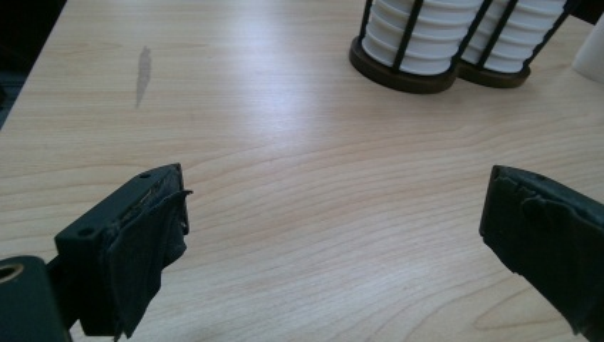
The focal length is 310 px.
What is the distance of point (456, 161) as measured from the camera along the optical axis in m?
0.217

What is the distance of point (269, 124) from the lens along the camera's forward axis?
0.714 feet

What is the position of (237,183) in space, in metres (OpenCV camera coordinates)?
(-0.037, 0.007, 0.176)

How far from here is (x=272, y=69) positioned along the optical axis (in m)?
0.275

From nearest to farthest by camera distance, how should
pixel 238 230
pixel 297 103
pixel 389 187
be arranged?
pixel 238 230 < pixel 389 187 < pixel 297 103

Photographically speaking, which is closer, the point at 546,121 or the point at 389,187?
the point at 389,187

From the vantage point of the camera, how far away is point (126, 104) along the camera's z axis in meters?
0.212

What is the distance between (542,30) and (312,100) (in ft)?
0.754

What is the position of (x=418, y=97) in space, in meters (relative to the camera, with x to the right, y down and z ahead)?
(0.103, -0.065, 0.274)

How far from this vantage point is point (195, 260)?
0.461 ft

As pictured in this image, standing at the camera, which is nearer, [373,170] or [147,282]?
[147,282]

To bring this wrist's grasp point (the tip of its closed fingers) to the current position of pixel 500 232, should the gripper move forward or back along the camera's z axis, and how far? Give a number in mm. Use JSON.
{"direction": "back", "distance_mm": 30}

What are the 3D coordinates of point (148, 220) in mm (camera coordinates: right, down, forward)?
(-35, 11, 71)

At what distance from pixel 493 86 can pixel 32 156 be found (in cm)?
37.8

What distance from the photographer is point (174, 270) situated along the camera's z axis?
0.136 meters

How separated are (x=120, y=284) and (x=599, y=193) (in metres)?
0.288

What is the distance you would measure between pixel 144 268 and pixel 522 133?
294 millimetres

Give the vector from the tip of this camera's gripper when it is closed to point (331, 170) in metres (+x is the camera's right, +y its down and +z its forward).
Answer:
(0.009, -0.008, 0.080)

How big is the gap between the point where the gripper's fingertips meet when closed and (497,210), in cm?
5.3

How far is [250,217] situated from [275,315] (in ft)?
0.168

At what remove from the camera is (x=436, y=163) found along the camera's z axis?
21.3 centimetres

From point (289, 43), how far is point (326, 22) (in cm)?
8.8

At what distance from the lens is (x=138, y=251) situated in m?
0.068

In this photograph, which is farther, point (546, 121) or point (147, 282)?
point (546, 121)

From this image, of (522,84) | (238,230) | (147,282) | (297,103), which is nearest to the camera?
(147,282)

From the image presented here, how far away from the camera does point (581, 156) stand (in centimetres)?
24.5

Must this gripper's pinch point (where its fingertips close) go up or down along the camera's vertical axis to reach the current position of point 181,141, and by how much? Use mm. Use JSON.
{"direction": "up", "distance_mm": 26}
